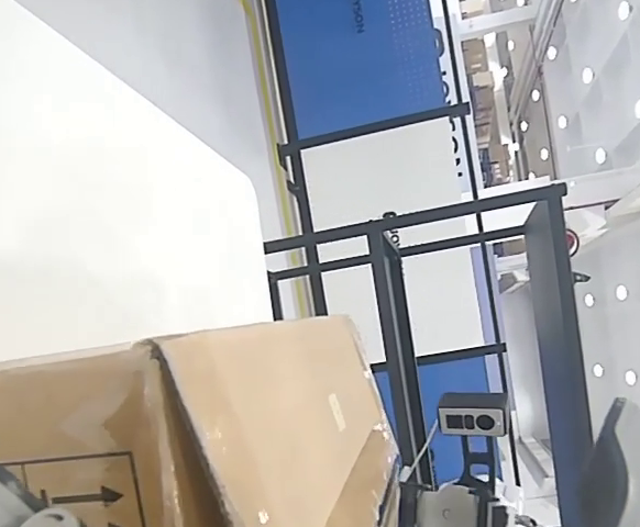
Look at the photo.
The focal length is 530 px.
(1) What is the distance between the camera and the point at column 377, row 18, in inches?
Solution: 128.8 in
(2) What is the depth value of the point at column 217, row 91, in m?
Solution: 2.583 m
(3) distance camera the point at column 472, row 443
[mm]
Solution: 504 mm
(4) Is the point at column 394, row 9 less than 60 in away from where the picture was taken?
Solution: no
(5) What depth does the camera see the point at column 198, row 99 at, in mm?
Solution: 2346 mm
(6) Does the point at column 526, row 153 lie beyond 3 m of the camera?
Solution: yes
